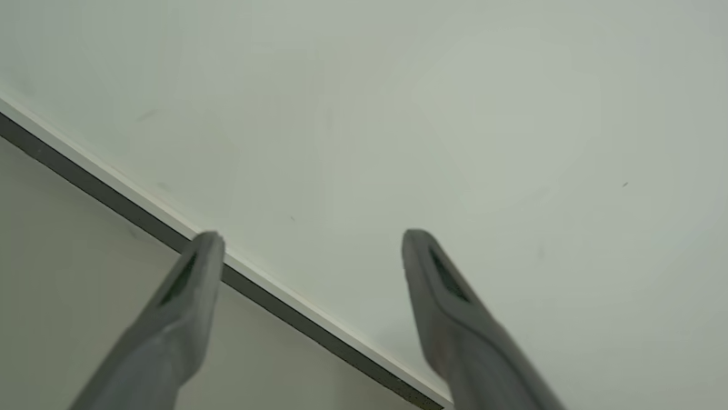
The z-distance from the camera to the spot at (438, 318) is 8 centimeters.
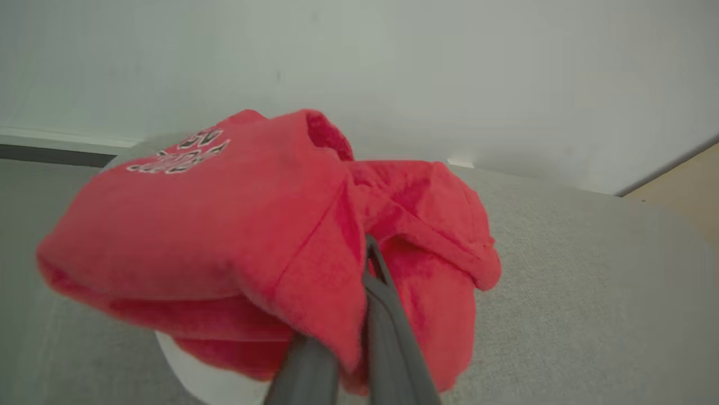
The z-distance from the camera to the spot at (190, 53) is 32 centimeters.
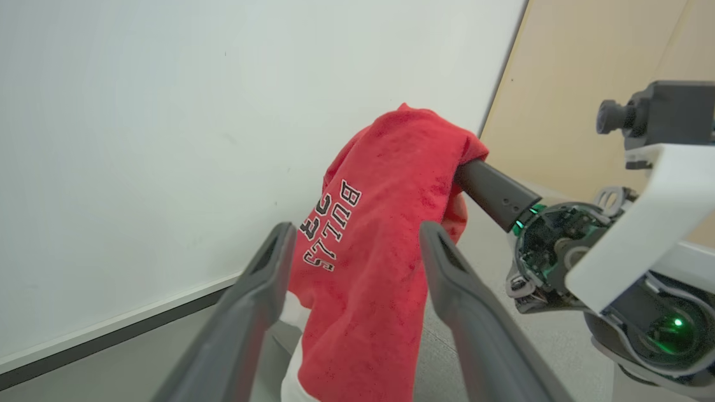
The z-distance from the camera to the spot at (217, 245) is 72 centimeters.
